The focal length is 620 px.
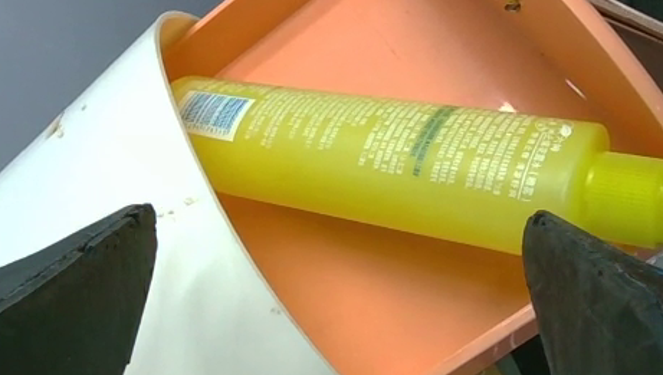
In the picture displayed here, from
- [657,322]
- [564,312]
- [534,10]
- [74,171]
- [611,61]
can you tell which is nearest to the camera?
[657,322]

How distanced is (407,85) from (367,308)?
8.7cm

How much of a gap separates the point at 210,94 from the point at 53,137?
0.198 feet

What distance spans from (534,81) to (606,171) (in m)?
0.07

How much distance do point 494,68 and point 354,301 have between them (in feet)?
0.32

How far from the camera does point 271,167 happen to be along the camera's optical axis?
205 millimetres

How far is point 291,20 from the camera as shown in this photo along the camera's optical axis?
0.29 metres

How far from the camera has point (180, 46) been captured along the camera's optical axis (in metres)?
0.28

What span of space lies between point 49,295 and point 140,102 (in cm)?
11.4

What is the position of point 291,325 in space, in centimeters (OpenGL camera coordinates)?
(-1.0, -3.5, -16.0)

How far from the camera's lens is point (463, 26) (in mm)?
237

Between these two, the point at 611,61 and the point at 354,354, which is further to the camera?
the point at 354,354

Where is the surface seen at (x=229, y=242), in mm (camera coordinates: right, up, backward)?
(-27, -14, -166)

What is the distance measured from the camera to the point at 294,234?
24.3 cm

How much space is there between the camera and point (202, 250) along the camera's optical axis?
17.0 cm

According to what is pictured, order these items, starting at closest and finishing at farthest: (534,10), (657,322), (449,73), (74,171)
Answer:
(657,322)
(534,10)
(74,171)
(449,73)

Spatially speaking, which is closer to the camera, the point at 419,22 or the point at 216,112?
the point at 216,112

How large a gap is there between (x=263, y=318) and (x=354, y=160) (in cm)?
5.4

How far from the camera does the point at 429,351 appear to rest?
0.20 m

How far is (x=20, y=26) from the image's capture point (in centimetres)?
50.6

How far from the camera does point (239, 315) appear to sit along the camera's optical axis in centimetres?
16.4

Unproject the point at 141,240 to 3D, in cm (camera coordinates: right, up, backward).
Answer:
(-4.3, -1.2, -14.4)

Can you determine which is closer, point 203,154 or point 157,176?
point 157,176
